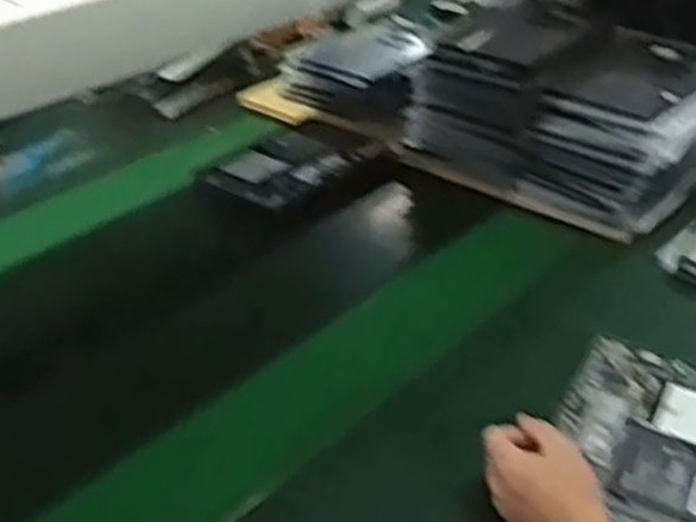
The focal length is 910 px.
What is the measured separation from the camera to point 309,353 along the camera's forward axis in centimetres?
100.9

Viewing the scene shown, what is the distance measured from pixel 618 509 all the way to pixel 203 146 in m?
0.85

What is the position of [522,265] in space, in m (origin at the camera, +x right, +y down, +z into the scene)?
(0.215, 0.005, 1.124)

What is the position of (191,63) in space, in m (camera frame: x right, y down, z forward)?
(-0.265, -0.335, 1.537)

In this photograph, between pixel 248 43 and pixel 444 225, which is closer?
pixel 444 225

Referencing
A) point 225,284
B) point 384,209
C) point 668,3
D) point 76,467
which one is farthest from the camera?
point 668,3

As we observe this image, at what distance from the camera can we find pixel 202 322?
104.0cm

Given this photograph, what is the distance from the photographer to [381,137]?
4.585 feet

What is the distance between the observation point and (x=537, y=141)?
1.23 meters

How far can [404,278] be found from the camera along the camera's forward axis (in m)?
1.13

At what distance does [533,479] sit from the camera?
73.8 cm

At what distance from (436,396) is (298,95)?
0.70 meters

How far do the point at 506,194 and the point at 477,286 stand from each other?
25.8 cm

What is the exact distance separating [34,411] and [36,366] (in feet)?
0.15

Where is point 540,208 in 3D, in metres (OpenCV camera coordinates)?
(0.268, -0.073, 1.268)

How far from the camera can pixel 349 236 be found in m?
1.24

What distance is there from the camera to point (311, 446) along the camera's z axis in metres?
0.88

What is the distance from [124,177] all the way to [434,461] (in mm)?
645

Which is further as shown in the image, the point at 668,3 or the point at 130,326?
the point at 668,3

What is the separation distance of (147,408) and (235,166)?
0.44 m

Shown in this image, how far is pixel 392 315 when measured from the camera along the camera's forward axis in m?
1.06

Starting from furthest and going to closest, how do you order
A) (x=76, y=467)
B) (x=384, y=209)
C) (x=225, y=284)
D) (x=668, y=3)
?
(x=668, y=3) > (x=384, y=209) > (x=225, y=284) > (x=76, y=467)

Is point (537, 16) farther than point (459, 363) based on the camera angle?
Yes
